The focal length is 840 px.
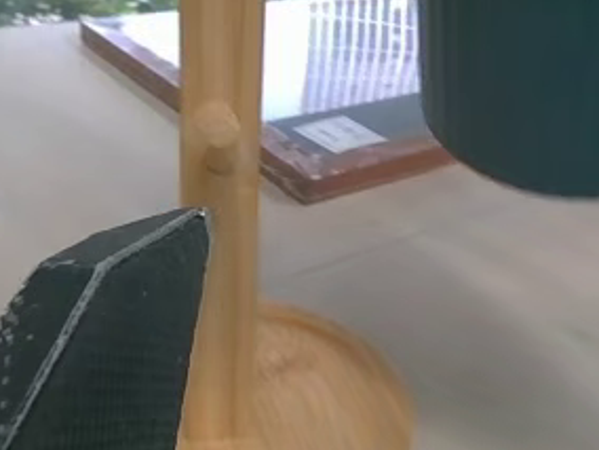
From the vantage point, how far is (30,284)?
76 mm

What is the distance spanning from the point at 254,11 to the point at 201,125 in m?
0.029

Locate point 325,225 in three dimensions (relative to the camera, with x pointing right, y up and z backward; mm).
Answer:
(14, 0, -417)

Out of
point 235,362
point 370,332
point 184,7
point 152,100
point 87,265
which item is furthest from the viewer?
point 152,100

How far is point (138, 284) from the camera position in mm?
81

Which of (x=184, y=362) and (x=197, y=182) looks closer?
(x=184, y=362)

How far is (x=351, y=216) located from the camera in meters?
0.425

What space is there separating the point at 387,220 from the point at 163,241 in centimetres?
33.7

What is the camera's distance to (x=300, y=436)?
261 mm

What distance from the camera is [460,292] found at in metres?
0.362

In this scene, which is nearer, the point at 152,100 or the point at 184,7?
the point at 184,7

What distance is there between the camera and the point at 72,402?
6.8 centimetres

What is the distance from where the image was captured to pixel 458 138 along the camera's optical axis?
21.5cm

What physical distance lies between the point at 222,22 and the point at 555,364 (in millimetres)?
200

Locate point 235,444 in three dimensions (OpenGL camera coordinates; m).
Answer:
(-0.018, -0.065, -0.256)

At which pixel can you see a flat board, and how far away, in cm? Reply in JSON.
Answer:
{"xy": [353, 129], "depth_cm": 48.8}

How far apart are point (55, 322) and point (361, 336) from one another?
26.7cm

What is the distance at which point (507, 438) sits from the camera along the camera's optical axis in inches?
10.97
